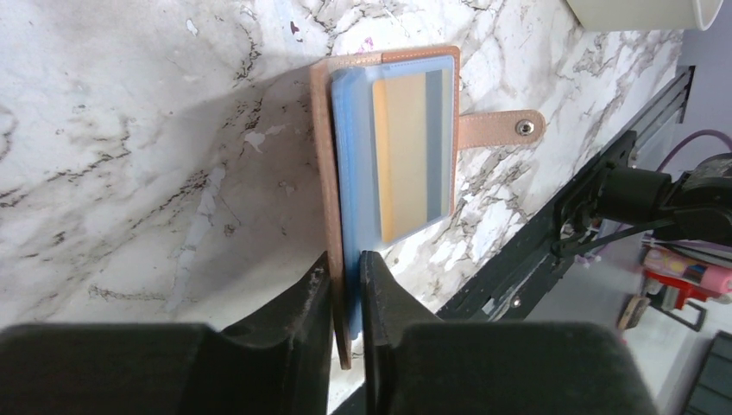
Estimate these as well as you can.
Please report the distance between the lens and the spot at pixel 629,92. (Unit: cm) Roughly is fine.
43
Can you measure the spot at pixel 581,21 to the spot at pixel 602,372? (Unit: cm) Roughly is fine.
34
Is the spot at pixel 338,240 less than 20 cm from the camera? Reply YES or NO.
YES
